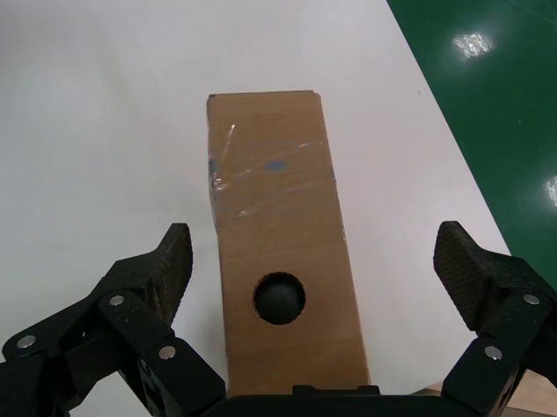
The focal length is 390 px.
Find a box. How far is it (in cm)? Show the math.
Location: (281, 237)
Endpoints: (218, 247), (344, 235)
Size in the image = sqrt((344 - 218)**2 + (247 - 235)**2) = 127 px
True size ~ 4.8 cm
Depth = focal length * true size / size in the image = 390 * 4.8 / 127 = 14.7 cm
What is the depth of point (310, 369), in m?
0.134
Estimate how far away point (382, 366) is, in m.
0.333
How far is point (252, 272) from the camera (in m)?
0.141
